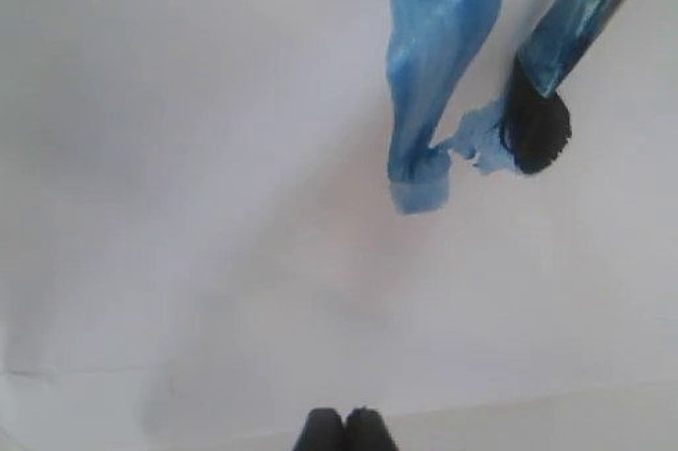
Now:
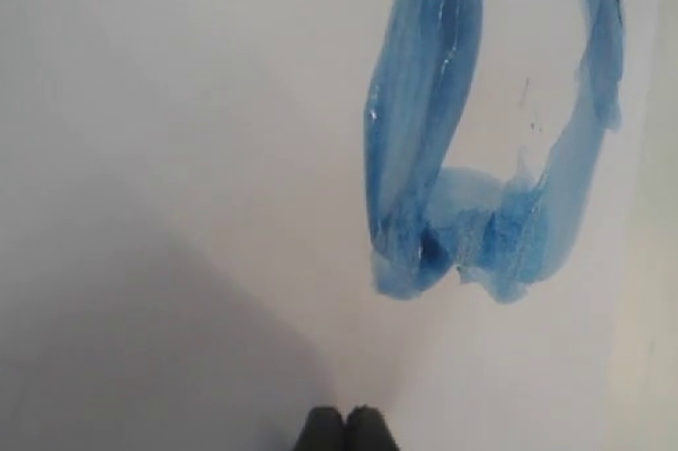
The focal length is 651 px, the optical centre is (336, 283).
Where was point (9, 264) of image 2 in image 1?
[149, 312]
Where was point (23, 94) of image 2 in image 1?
[130, 203]
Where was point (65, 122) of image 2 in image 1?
[160, 212]
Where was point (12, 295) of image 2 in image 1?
[155, 331]
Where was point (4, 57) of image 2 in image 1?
[113, 183]
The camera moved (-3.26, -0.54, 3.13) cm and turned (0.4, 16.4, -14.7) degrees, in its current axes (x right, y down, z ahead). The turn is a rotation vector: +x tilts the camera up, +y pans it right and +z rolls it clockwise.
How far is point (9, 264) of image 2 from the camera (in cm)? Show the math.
Same point in image 1: (149, 312)
Lens distortion: small
Without the rotation = (149, 312) rotated by (-0.4, -16.4, 14.7) degrees = (-78, 240)
Disparity in x = -78 - 9 = -87 px
Pixels from centre = -78 - 336 = -414 px
Depth = (focal length × move right - pixels from centre × move ahead) / disparity = (651 × (-3.26) - (-414) × 3.13) / (-87) = (-2122.26 - (-1295.82)) / (-87) = -826.44 / (-87) = 9.5 cm
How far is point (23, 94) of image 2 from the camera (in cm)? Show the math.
Same point in image 1: (130, 203)
Lens distortion: small
Without the rotation = (130, 203) rotated by (-0.4, -16.4, 14.7) degrees = (-67, 114)
Disparity in x = -67 - 23 = -90 px
Pixels from centre = -67 - 336 = -403 px
Depth = (focal length × move right - pixels from centre × move ahead) / disparity = (651 × (-3.26) - (-403) × 3.13) / (-90) = (-2122.26 - (-1261.39)) / (-90) = -860.87 / (-90) = 9.6 cm
